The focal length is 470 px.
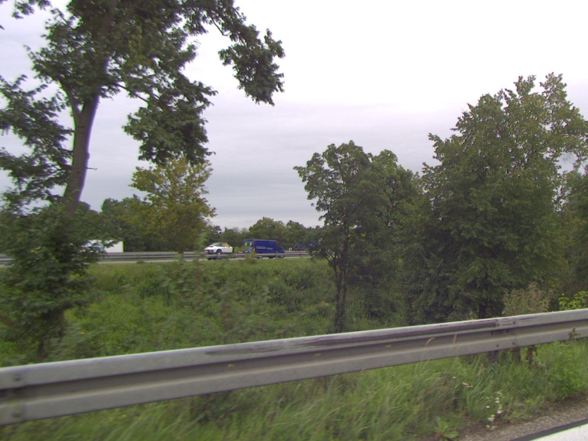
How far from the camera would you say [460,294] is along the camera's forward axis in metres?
19.3

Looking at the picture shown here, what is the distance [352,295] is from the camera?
46.2 m

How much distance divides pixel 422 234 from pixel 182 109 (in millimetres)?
14650

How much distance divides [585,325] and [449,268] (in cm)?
1553

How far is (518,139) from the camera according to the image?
1974 cm

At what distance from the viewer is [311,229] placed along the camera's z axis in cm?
3248

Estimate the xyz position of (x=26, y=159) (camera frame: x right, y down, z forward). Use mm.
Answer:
(-4757, -1046, 9145)

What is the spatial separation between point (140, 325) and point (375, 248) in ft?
57.9

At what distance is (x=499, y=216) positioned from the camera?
792 inches

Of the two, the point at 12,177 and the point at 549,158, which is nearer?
the point at 12,177

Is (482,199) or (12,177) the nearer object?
(12,177)

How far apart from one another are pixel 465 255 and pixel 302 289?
26.4m

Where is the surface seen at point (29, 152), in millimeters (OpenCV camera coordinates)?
(-4854, -1198, 9431)

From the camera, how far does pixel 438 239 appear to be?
2093 centimetres

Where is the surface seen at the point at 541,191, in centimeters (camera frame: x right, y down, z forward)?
(1157, -134, 2055)

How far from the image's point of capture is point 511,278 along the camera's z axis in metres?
18.6

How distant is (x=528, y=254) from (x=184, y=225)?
26.9 m

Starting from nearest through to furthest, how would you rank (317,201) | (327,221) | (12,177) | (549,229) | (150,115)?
(150,115), (12,177), (549,229), (327,221), (317,201)

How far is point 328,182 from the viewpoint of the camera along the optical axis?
33969 mm

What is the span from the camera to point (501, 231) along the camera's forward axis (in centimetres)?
1820

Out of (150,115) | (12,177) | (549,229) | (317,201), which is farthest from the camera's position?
(317,201)

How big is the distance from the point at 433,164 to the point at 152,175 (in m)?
26.2

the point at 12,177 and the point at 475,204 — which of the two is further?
the point at 475,204
